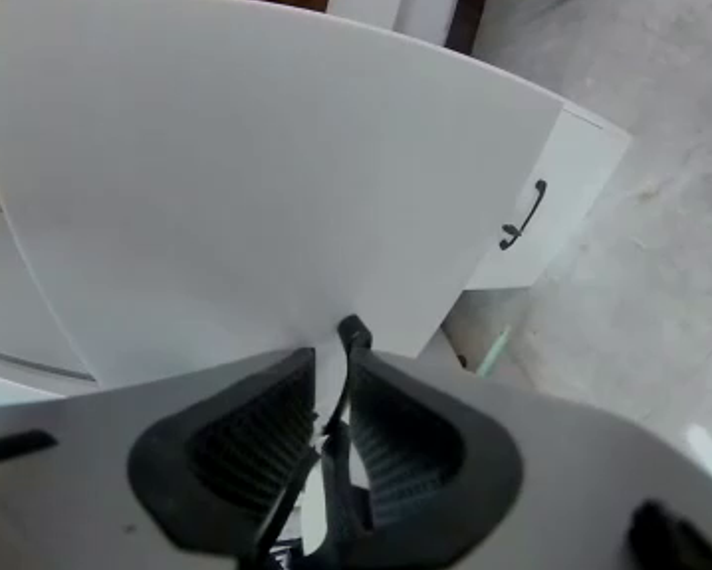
Could you check which is nearer to the camera, point (415, 34) or point (546, 30)? point (546, 30)
Camera-to-point (552, 249) range? (in centimetres) 48.2
Not the pixel distance, the real one: how far is point (536, 62) from point (570, 189)? (in centimetres) 33.9
Estimate the camera's range to point (536, 62). (in centimetres) 47.1
Given point (556, 255) and point (570, 189), return the one farther from the camera. point (556, 255)
Give me the range from the camera to point (592, 233). (in centimetres) 43.2
Between point (552, 249) and point (546, 30), what's the distance? (in centimetres) 45.4
